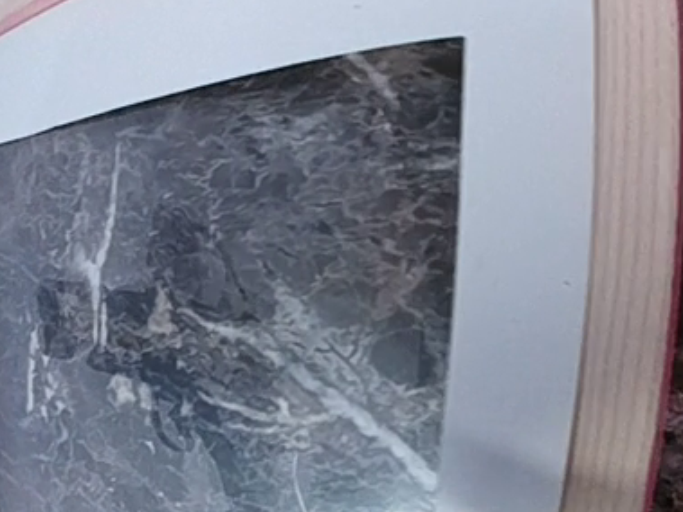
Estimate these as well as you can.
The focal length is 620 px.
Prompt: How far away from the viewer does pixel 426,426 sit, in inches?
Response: about 5.2 inches

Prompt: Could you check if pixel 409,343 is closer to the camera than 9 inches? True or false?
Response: true

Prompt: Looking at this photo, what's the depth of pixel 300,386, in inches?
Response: about 6.0 inches

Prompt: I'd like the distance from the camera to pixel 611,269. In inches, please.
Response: about 4.3 inches

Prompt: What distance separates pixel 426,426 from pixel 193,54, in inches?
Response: about 4.9 inches

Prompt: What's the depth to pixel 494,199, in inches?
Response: about 4.9 inches

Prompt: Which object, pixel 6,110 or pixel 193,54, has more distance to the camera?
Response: pixel 6,110

